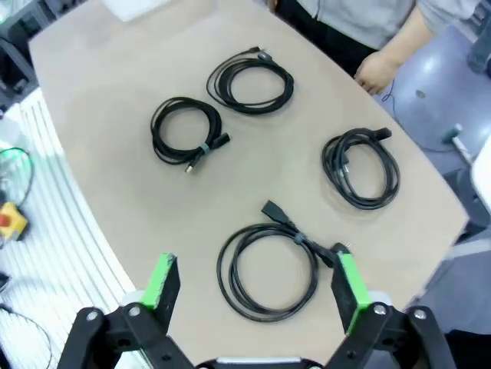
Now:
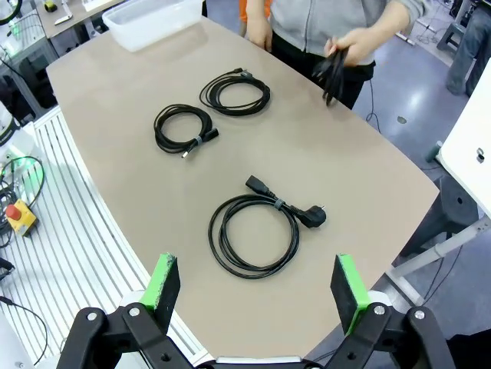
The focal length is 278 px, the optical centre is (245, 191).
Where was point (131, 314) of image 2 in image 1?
on the gripper
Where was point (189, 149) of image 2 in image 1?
[193, 162]
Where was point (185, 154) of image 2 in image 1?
[188, 168]
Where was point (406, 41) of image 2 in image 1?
hidden
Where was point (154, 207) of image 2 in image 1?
[154, 234]
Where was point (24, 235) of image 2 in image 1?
[17, 240]
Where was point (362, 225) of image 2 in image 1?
[386, 261]
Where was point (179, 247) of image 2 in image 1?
[185, 284]
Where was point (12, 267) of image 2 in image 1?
[9, 277]
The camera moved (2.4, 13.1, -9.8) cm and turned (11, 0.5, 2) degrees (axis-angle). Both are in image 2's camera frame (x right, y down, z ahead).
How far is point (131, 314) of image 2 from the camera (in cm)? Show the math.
Same point in image 1: it moves with the camera, so can't triangulate
Depth ≈ 8.8 cm
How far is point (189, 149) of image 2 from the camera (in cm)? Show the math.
Same point in image 1: (193, 162)
Lens distortion: small
Without the rotation = (193, 162) rotated by (-11, -0.5, -2) degrees = (190, 217)
Shift in y = 217 - 149 = 68 px
Pixels from centre = 217 - 191 = 26 px
Depth = (focal length × move down - pixels from centre × move ahead) / shift = (278 × 13.1 - 26 × (-9.8)) / 68 = (3641.8 - (-254.8)) / 68 = 3896.6 / 68 = 57.3 cm
